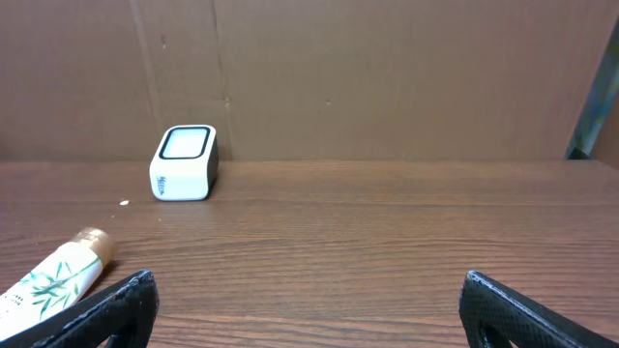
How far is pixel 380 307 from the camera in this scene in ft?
1.011

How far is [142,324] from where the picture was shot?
0.087m

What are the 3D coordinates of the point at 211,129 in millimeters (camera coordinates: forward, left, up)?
(550, 167, 77)

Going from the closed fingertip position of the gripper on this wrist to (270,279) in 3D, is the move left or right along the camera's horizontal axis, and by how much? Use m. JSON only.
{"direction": "left", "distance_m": 0.040}

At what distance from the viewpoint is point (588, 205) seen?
473mm

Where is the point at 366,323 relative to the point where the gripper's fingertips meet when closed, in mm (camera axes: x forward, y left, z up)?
(198, -56, -106)

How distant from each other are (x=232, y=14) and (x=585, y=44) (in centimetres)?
61.3

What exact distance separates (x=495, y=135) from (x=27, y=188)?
878 mm

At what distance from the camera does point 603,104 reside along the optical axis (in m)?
0.582

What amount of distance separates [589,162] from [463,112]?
27.6 centimetres

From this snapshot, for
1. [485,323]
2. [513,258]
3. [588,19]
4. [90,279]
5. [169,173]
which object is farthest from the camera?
[588,19]

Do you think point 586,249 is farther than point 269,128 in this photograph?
No

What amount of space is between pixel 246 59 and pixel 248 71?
0.021 meters

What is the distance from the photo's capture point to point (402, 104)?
59.6 centimetres

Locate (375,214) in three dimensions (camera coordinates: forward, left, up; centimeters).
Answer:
(46.1, -10.1, -6.1)

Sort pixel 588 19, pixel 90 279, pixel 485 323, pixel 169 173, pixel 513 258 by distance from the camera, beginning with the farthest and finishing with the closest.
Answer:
pixel 588 19, pixel 169 173, pixel 513 258, pixel 90 279, pixel 485 323

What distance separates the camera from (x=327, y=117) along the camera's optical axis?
61.2 centimetres

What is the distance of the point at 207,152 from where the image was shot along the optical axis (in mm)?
509

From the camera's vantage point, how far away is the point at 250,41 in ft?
1.827

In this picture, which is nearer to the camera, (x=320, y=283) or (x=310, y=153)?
(x=320, y=283)

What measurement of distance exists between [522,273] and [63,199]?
66.6cm

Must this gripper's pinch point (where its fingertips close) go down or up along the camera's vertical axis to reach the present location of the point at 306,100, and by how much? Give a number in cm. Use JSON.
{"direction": "up", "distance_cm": 17.4}

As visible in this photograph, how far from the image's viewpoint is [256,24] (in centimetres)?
54.5

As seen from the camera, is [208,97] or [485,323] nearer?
[485,323]

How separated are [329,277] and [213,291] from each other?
4.92 inches

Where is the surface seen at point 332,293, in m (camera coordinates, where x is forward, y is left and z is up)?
(0.326, -0.027, -0.126)

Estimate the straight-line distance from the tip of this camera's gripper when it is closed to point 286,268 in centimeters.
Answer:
27.6
